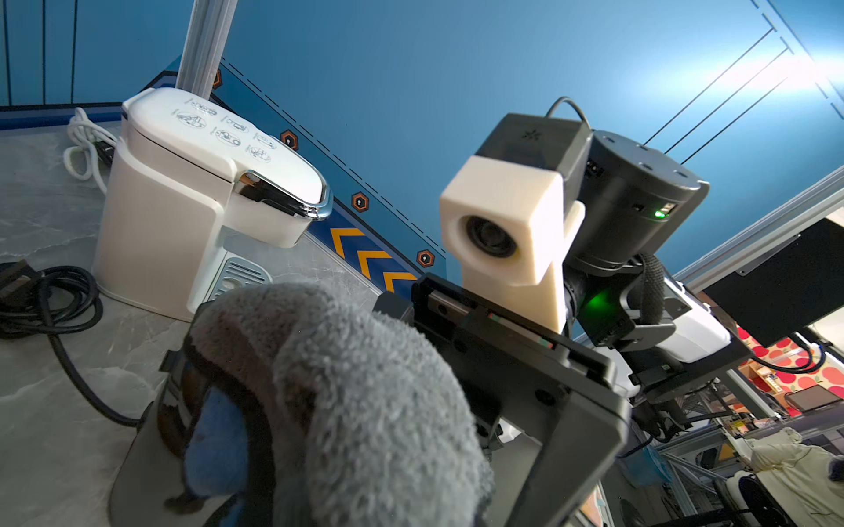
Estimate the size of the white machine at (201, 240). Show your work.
Real span ≈ 25.6 cm
Endpoints: (178, 318), (239, 116)
Span in pixels = √((239 − 178)² + (318 − 116)²) = 211 px
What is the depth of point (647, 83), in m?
0.509
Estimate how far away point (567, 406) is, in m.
0.110
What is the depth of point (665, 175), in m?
0.162
